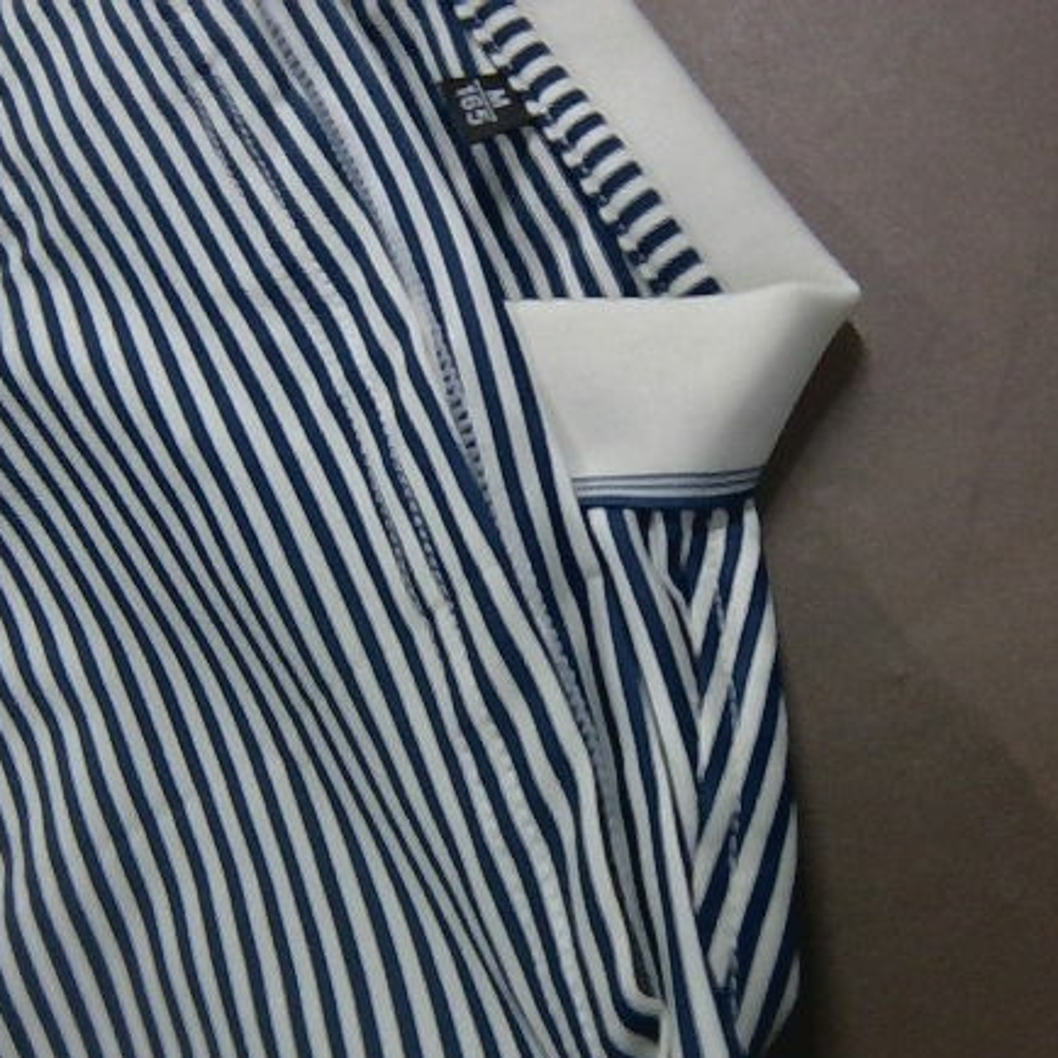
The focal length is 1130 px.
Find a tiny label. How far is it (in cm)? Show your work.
Position in the image: (483, 108)
Edge pixels: (449, 115), (513, 91)
Span in the image = √((513 - 449)² + (115 - 91)²) = 68 px
True span ≈ 1.3 cm
Distance from the camera = focal length × true span / span in the image = 1130 × 1.3 / 68 = 21.6 cm
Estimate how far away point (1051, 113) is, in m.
0.204
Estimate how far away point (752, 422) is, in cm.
19.7
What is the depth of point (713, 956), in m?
0.175
